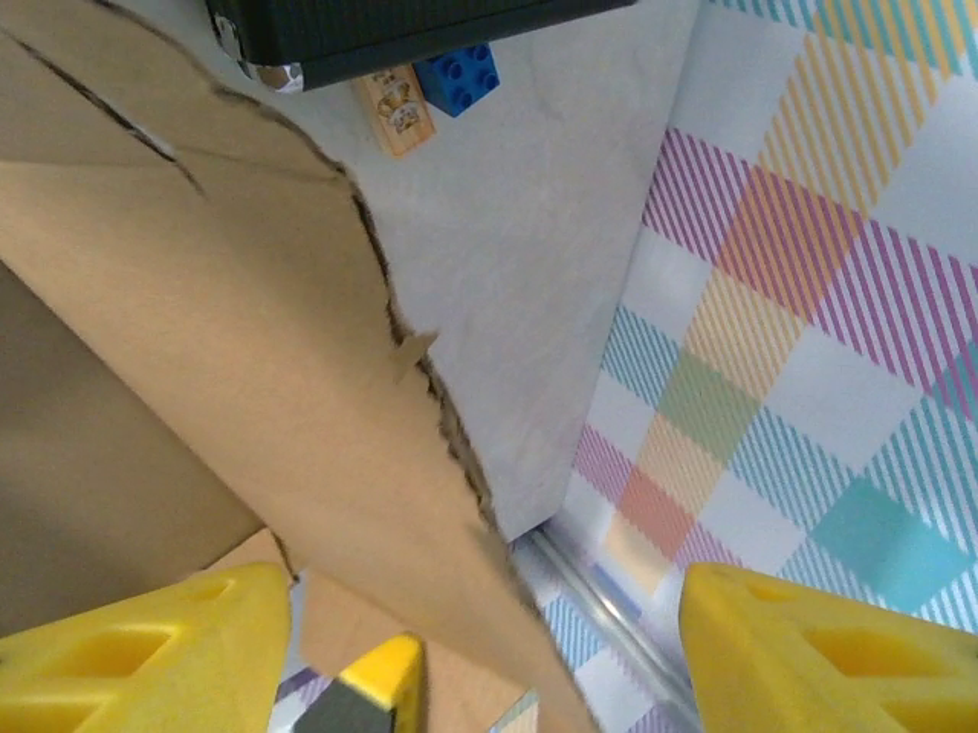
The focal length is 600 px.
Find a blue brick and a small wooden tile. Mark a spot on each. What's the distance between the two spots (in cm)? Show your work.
Blue brick: at (462, 77), depth ≈ 28.9 cm
Small wooden tile: at (393, 109), depth ≈ 30.8 cm
Offset across the image ≈ 3.7 cm
Depth offset = 30.8 - 28.9 = 1.9 cm
Total distance = √(offset across the image² + depth offset²) = √(3.7² + 1.9²) = 4.2 cm
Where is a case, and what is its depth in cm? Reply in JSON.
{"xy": [398, 25], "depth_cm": 23.1}
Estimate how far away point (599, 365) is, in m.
0.65
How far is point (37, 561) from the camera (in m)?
0.32
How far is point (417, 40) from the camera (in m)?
0.24
